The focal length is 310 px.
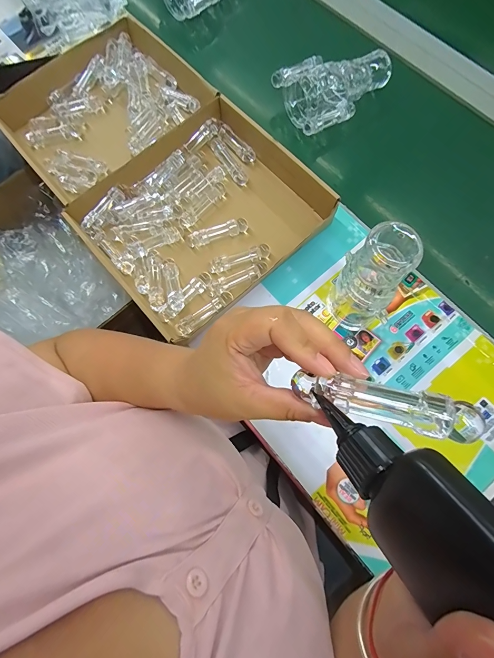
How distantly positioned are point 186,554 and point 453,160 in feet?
2.442

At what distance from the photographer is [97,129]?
583 mm

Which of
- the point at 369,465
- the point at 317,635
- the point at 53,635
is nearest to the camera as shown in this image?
the point at 369,465

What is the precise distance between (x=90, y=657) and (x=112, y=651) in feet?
0.036

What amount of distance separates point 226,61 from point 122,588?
106.2 centimetres

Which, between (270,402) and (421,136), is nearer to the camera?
(270,402)

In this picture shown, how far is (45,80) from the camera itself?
0.567 meters

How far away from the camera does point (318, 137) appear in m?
0.556

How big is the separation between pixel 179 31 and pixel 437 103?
54.6 centimetres

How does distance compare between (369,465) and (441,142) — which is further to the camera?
(441,142)

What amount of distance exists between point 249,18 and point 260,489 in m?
0.997

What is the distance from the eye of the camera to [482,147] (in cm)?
55.5

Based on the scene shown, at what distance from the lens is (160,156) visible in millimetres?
509

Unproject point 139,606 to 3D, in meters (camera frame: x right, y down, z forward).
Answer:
(-0.061, 0.157, 0.177)

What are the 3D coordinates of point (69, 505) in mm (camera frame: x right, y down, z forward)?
(-105, 105, 187)

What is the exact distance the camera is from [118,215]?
0.480 metres

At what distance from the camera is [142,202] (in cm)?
48.7

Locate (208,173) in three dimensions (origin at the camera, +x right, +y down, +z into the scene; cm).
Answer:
(-6.3, -25.2, 51.0)

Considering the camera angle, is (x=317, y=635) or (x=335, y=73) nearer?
(x=317, y=635)

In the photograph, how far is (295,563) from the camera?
0.249 m

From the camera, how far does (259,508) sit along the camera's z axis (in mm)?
262

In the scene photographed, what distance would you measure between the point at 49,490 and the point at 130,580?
0.070m

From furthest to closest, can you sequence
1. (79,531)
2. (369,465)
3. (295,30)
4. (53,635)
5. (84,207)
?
(295,30) → (84,207) → (79,531) → (53,635) → (369,465)
